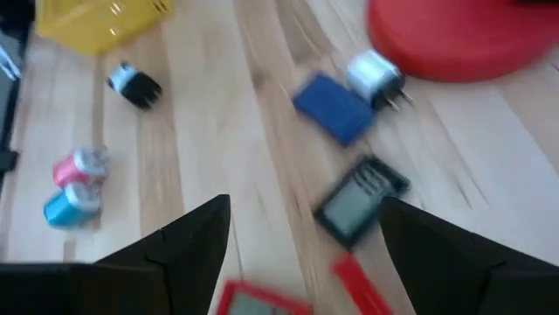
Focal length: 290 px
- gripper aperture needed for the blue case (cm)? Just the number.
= 3.4
